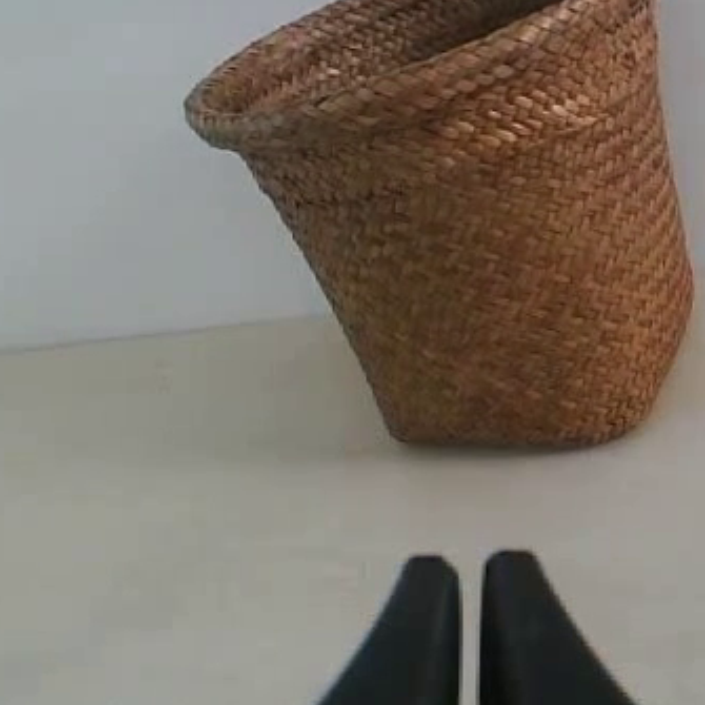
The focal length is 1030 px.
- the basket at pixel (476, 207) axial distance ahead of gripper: 378 millimeters
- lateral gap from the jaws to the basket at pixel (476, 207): right: 7 millimeters
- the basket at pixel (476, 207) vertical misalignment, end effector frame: down: 36 millimeters
